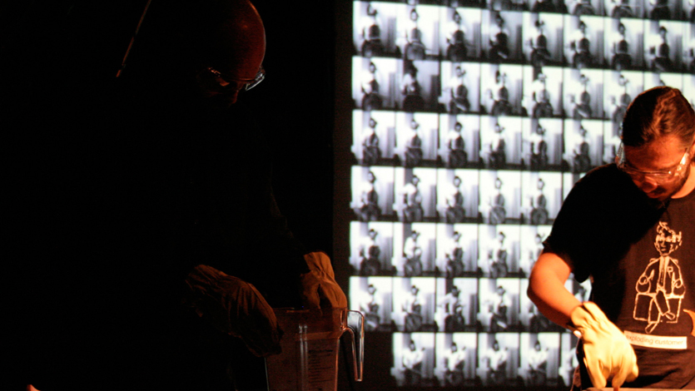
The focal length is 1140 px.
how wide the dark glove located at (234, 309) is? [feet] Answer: about 0.4 feet
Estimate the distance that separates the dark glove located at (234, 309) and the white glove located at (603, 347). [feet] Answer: about 2.4 feet
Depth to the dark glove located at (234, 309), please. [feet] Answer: about 7.5 feet
